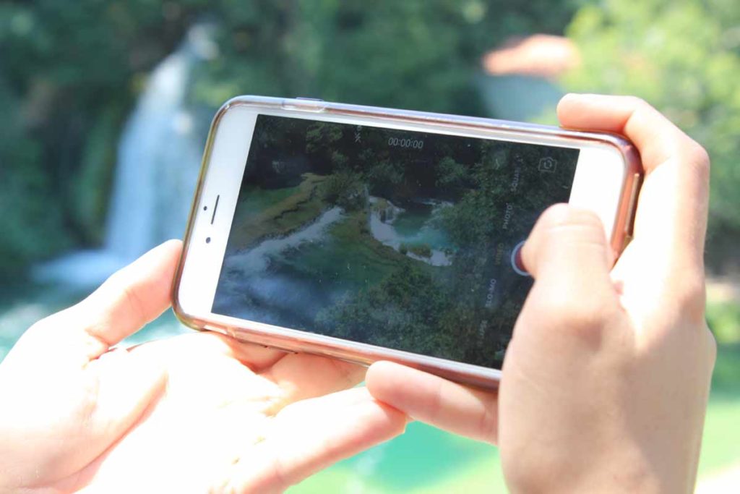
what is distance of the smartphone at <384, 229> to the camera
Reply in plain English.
The smartphone at <384, 229> sits about 298 millimeters away.
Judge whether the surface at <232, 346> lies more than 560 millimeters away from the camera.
No.
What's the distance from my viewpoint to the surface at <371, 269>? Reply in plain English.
That's 297 millimeters.
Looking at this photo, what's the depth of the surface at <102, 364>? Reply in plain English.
Looks like 301 millimeters.
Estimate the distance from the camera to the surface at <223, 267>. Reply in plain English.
About 313 millimeters.
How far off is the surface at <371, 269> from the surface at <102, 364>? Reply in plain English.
It comes to 83 millimeters.
